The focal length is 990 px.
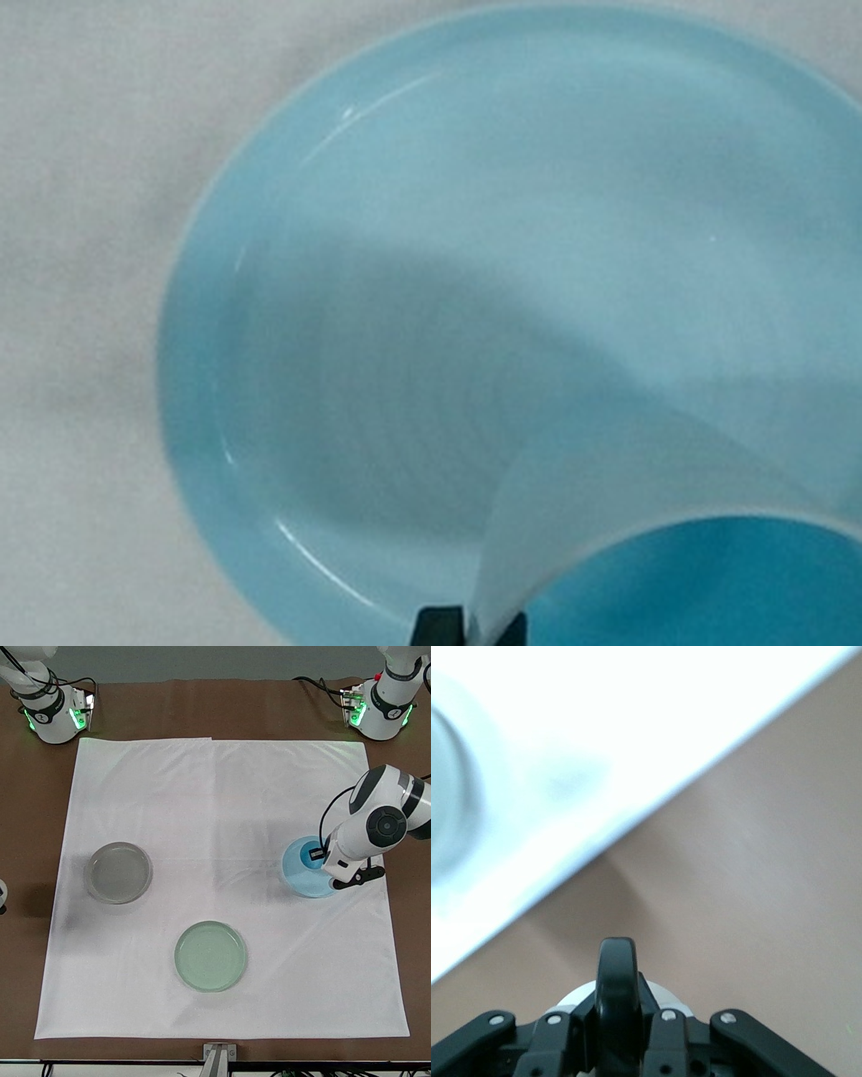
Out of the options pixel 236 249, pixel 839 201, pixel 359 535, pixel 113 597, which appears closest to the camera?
pixel 839 201

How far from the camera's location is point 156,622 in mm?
275

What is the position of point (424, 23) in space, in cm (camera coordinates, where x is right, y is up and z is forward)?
(-0.1, 6.2, 20.4)

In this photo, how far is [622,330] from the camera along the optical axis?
0.22 metres

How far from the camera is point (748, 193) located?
0.678ft

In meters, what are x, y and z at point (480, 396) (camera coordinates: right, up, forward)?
(0.012, -0.017, 0.232)

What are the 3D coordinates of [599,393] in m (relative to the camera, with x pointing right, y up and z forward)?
(0.040, -0.017, 0.228)

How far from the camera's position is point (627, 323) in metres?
0.22

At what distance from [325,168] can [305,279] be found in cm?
2.6

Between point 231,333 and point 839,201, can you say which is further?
point 231,333

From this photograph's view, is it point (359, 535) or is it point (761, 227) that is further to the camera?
point (359, 535)

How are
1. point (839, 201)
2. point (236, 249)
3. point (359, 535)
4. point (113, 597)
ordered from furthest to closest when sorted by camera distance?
point (113, 597) > point (359, 535) > point (236, 249) > point (839, 201)

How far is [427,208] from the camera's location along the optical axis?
0.710ft

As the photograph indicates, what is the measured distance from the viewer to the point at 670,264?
0.21 metres

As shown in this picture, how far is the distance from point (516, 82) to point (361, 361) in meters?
0.07

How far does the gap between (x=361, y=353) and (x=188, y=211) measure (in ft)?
0.17

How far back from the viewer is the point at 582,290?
0.22 meters

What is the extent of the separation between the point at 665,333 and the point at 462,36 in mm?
79

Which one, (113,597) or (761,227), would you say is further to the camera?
(113,597)

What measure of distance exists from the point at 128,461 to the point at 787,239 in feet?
0.56

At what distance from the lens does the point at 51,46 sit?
0.719ft

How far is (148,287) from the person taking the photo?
0.24 m

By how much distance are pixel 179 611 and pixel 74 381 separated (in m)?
0.07
